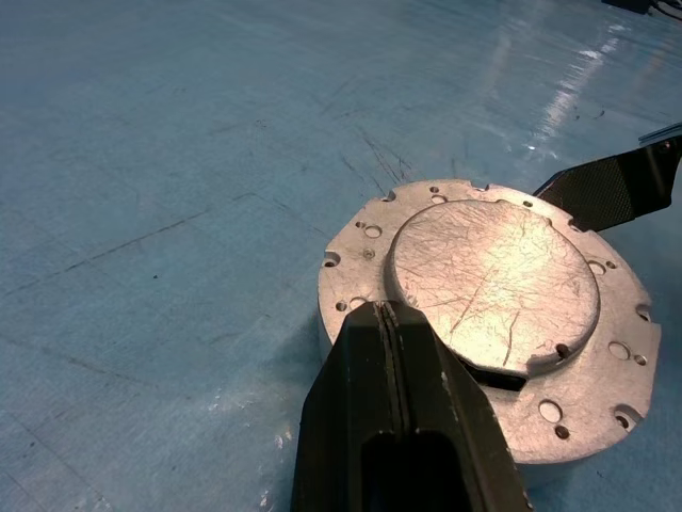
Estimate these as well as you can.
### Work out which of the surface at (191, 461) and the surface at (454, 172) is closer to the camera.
surface at (191, 461)

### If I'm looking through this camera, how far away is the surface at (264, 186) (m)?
0.189

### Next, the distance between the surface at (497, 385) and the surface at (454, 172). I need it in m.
0.156

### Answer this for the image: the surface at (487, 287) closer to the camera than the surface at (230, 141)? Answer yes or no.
yes

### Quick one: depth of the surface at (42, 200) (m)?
0.159

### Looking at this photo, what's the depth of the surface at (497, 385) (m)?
0.093

